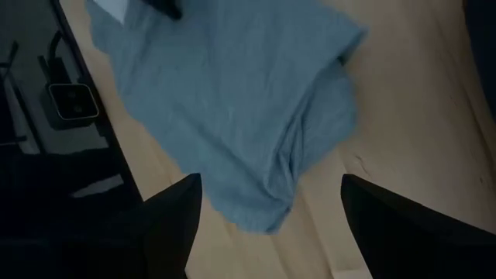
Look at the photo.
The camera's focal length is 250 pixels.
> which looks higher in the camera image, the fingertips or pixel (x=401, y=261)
the fingertips
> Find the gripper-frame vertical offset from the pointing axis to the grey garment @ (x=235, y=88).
up 0.020 metres
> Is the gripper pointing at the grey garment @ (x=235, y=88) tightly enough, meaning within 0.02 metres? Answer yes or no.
no
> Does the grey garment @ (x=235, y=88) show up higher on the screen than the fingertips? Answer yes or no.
yes
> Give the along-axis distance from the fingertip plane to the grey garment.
around 0.128 metres
